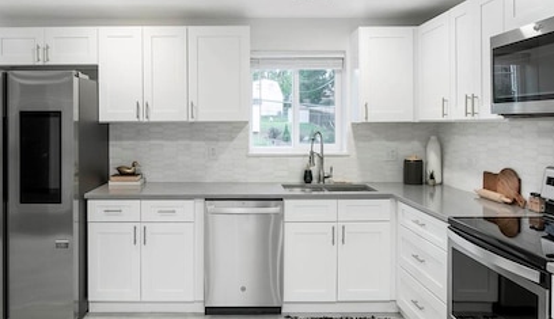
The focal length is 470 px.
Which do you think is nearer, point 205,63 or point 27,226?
point 27,226

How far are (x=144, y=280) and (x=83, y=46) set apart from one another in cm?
193

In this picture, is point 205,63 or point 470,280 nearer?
point 470,280

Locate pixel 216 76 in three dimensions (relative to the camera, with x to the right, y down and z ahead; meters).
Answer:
(-0.50, -0.67, 3.76)

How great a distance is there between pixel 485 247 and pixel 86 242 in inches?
104

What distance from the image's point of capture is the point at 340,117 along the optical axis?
4.34m

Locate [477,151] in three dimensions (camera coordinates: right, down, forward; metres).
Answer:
(1.48, -0.06, 3.69)

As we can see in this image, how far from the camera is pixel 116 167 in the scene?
158 inches

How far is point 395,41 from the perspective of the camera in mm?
3900

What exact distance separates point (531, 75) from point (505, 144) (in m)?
1.05

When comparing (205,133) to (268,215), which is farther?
(205,133)

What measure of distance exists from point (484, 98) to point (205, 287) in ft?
7.44

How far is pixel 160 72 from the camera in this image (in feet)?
12.2

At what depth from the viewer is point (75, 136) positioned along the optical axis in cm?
317

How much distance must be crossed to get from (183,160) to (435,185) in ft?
7.09

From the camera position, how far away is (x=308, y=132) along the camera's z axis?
4338 mm

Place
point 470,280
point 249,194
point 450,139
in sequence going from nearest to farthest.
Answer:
point 470,280 < point 249,194 < point 450,139

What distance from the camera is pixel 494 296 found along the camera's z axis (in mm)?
2126

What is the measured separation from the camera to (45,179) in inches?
123

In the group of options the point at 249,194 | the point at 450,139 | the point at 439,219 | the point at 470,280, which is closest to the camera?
the point at 470,280

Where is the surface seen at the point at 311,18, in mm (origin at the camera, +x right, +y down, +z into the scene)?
(293, -1242, 4166)

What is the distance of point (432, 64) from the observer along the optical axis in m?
3.59

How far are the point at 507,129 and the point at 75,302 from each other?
321 cm
